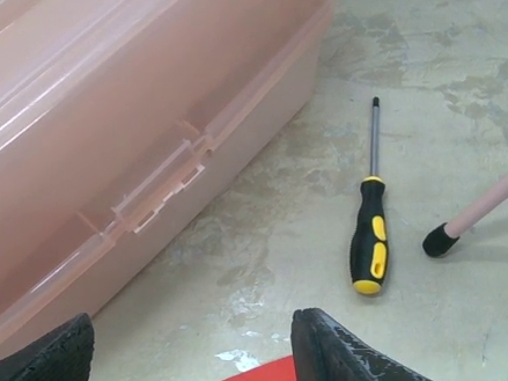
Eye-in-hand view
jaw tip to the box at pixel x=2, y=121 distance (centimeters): 17.5
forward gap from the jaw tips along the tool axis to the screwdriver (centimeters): 17.3
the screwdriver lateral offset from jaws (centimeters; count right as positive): 12.0
